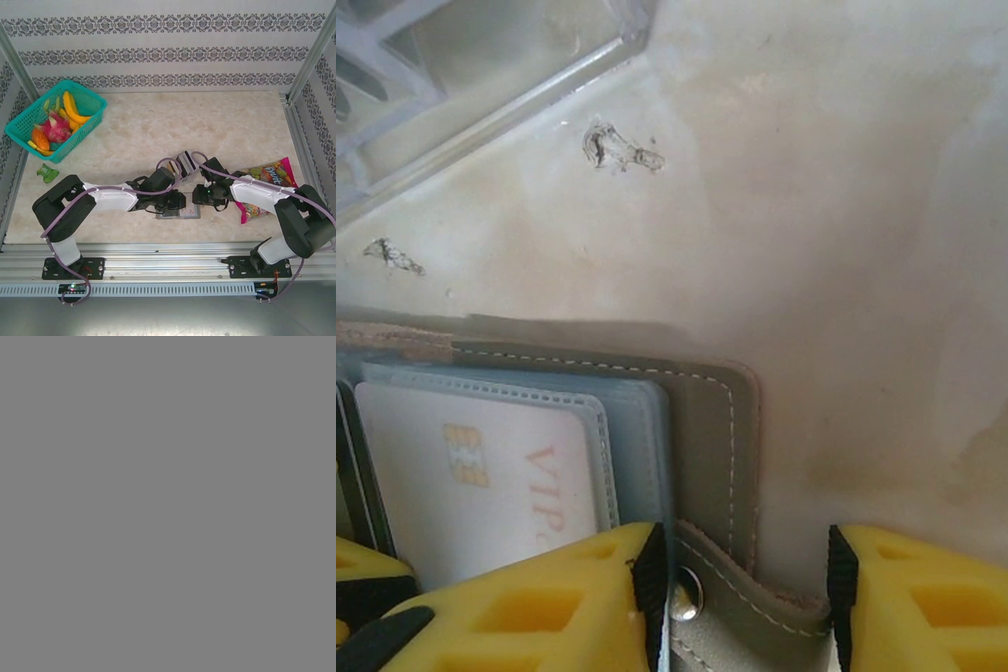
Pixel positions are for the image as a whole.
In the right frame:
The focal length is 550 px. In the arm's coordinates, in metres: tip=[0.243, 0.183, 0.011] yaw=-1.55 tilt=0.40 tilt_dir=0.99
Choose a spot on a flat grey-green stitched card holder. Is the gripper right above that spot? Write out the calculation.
Flat grey-green stitched card holder: pixel (718, 434)
Spot straight below the gripper: (756, 540)
Error right in the image ≈ -0.007 m
Error up in the image ≈ 0.018 m
Image right, in the arm's axes = (cos(yaw), sin(yaw)) = (cos(-1.55), sin(-1.55)) = (0.021, -1.000)
Image up, in the arm's axes = (-sin(yaw), cos(yaw)) = (1.000, 0.021)
Move = error right * image right + error up * image up = -0.007 * (0.021, -1.000) + 0.018 * (1.000, 0.021) = (0.018, 0.007) m
New position = tip + move = (0.243, 0.183) + (0.018, 0.007) = (0.261, 0.190) m
Length of the move = sqrt(0.018^2 + 0.007^2) = 0.019 m
Lined up (within 0.02 m)? 0.019 < 0.02, so yes
